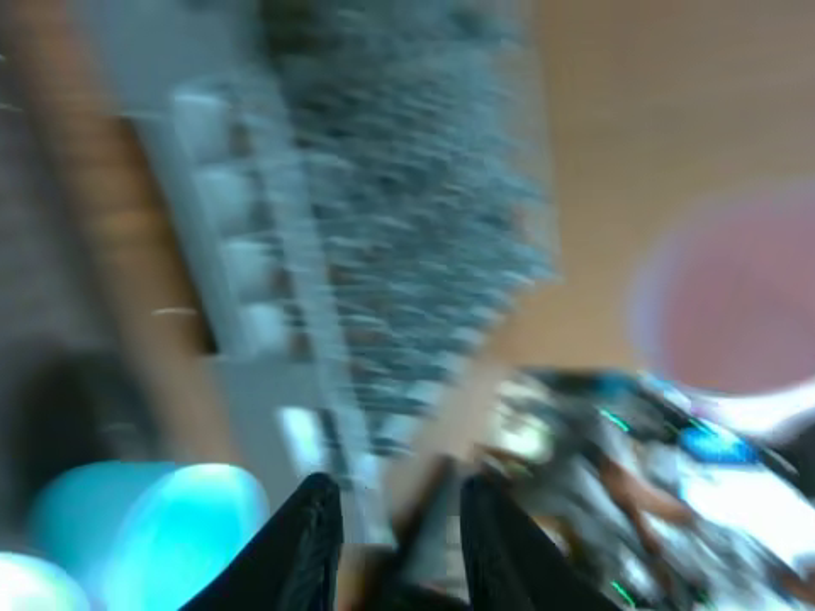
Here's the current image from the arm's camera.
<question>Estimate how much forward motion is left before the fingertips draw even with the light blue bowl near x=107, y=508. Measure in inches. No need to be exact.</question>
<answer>Looks like 4 inches.</answer>
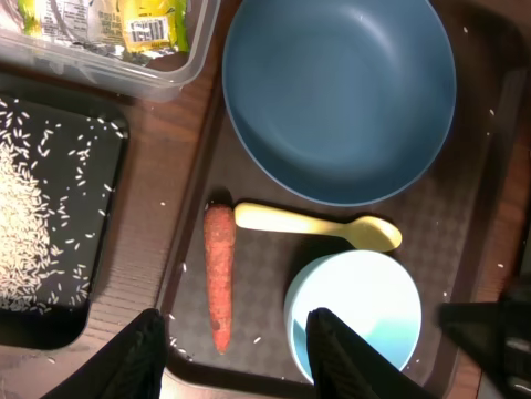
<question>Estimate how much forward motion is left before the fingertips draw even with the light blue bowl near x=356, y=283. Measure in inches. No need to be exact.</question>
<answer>Looks like 7 inches.</answer>
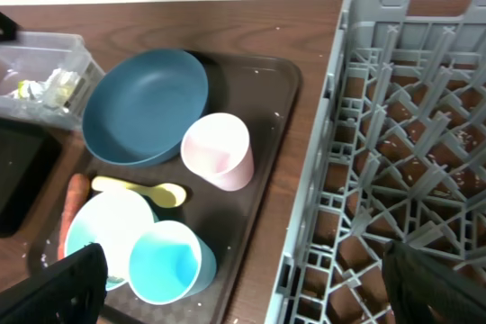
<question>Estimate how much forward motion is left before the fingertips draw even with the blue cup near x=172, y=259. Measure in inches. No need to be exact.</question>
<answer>Looks like 8 inches.</answer>
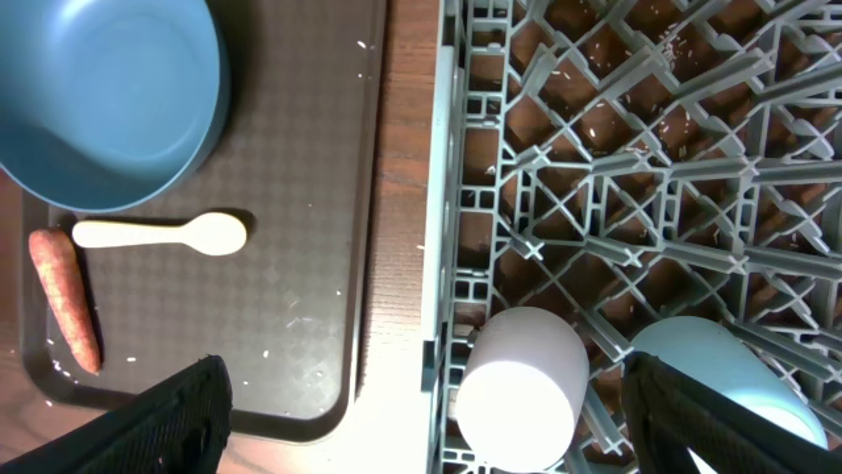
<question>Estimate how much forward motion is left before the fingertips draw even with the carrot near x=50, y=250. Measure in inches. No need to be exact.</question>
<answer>Looks like 9 inches.</answer>
